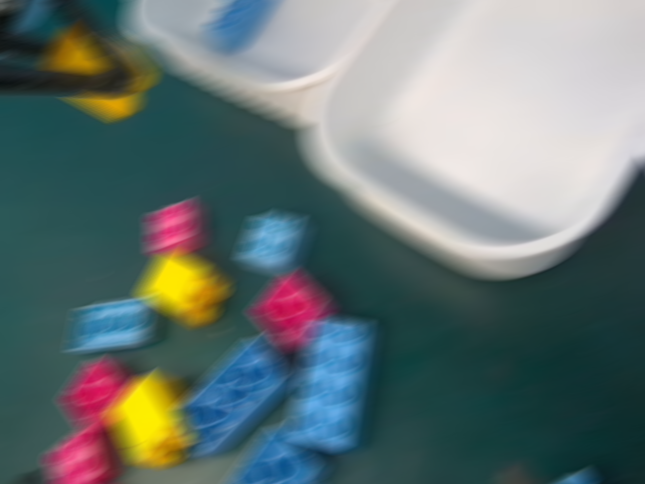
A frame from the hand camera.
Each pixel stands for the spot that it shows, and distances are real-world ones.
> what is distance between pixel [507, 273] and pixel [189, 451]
Around 21.3 cm.
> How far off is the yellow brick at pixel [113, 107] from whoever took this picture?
Around 25.1 cm.
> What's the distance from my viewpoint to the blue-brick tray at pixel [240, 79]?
Around 35.4 cm.
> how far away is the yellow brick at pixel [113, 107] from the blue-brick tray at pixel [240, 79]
Around 12.4 cm.
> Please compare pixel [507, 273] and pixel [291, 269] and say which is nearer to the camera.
Pixel [507, 273].
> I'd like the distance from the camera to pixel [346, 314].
Around 31.6 cm.
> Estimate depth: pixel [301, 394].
Around 28.3 cm.
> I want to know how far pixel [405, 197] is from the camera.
Around 32.4 cm.
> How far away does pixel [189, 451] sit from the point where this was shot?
Around 31.1 cm.
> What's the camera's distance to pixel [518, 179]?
Around 31.4 cm.
